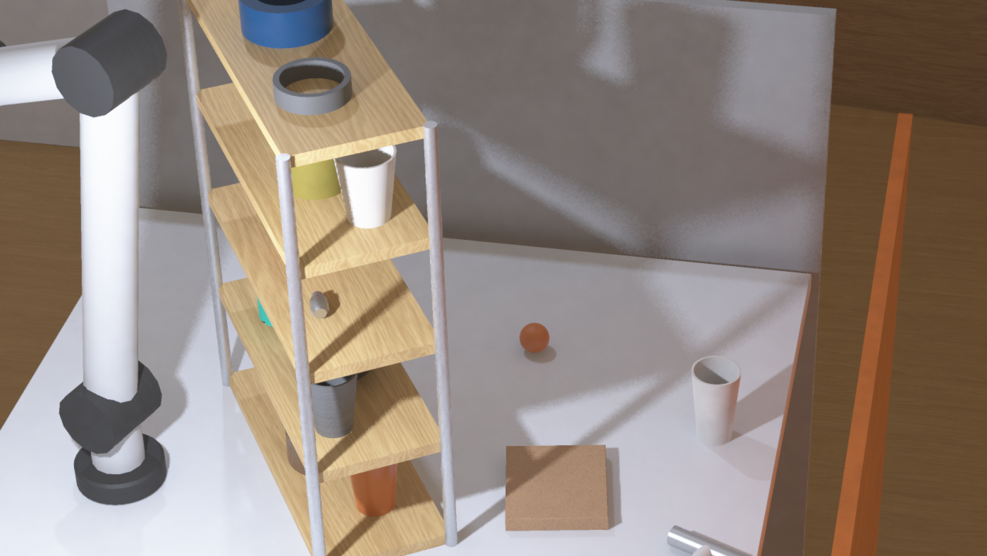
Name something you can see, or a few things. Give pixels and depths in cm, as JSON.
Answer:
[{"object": "plug", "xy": [319, 305], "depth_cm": 297.4}]

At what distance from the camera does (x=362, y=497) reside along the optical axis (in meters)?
3.131

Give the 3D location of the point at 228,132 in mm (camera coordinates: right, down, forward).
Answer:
(-334, -183, 3057)

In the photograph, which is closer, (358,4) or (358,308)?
(358,308)

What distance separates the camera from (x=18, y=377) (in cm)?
493.6

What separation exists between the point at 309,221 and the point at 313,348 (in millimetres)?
160

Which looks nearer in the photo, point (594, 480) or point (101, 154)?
point (101, 154)

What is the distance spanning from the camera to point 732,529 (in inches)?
123.36

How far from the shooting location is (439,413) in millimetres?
2999

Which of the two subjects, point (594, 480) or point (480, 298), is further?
point (480, 298)

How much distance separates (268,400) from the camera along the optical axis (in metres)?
3.356

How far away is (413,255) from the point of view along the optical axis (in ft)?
12.017

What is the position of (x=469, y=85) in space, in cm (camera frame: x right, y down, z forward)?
(-3.6, -28.3, 356.6)

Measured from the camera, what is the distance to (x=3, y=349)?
501.7 centimetres

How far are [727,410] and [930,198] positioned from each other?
7.448 feet

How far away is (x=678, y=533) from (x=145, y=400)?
0.713m

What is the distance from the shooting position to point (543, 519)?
3.131 metres

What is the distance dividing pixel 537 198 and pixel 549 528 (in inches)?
26.78
